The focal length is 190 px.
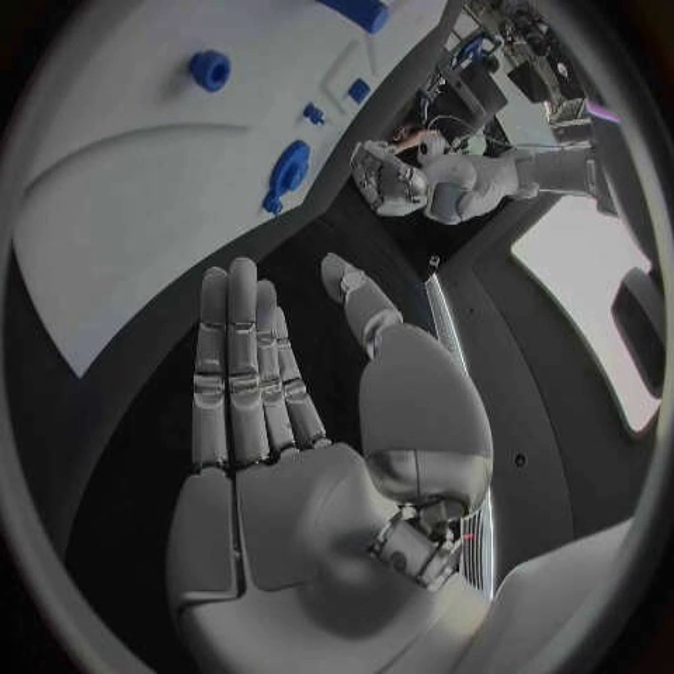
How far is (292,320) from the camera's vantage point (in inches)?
28.41

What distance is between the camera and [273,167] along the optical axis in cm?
16.1

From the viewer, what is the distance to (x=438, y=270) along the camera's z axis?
81.27 inches

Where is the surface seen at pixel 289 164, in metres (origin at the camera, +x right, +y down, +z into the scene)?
(-0.045, -0.147, 0.168)

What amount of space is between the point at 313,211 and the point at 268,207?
13.26 inches

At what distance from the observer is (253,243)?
279 millimetres

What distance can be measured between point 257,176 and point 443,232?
2.253 meters

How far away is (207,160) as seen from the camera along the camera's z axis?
0.087m

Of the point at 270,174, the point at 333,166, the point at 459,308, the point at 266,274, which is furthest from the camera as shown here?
the point at 459,308

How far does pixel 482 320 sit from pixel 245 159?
6.021 ft

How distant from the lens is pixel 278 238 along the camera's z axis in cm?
37.5

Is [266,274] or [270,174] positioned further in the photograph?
[266,274]

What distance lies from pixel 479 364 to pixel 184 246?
1.723 metres

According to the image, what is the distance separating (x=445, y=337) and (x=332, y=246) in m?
1.271

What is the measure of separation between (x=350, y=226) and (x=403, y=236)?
3.001ft

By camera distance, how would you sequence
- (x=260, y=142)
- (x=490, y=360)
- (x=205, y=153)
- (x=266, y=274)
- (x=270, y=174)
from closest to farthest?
(x=205, y=153)
(x=260, y=142)
(x=270, y=174)
(x=266, y=274)
(x=490, y=360)

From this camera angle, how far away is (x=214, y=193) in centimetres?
11.3

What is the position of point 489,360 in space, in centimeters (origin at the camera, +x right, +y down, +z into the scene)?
(123.0, 15.2, 116.2)

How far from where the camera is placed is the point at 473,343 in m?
1.334

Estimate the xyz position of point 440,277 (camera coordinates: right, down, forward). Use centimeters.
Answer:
(130.5, -56.4, 200.5)

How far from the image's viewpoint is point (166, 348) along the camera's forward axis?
183mm

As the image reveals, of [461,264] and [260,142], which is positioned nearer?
[260,142]

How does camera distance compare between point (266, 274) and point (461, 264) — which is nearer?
point (266, 274)
